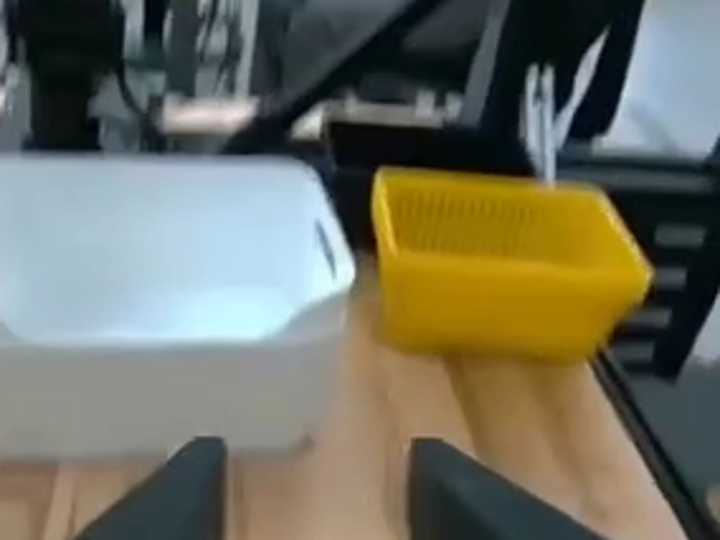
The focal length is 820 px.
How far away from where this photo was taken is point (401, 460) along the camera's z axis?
0.446m

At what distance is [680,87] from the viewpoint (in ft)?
11.877

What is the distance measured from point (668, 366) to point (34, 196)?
2.046 feet

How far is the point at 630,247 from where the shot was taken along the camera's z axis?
53.5cm

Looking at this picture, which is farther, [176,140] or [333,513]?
[176,140]

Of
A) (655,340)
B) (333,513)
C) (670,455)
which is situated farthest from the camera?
(655,340)

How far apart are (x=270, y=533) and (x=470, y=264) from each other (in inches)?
7.67

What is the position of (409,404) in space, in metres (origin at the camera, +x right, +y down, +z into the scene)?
(0.028, 0.080, 0.487)

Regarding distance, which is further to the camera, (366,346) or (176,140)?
(176,140)

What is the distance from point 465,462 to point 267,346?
0.999 ft

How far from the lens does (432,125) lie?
70.9 cm

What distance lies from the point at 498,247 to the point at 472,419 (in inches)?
6.31

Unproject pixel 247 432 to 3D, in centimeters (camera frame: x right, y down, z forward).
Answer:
(-6.0, 8.6, 42.7)

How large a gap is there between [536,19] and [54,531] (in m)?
0.503

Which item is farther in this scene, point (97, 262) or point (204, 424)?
point (97, 262)

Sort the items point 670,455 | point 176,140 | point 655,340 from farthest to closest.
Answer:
1. point 655,340
2. point 176,140
3. point 670,455

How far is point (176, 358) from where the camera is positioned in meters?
0.393

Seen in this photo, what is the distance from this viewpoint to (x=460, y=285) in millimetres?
491

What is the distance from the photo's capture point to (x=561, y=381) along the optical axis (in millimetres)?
528

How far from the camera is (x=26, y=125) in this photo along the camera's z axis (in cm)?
66.8

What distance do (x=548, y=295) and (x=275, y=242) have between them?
0.540 ft

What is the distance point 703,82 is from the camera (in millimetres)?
3714

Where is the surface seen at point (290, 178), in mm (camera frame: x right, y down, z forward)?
(-42, -53, 489)
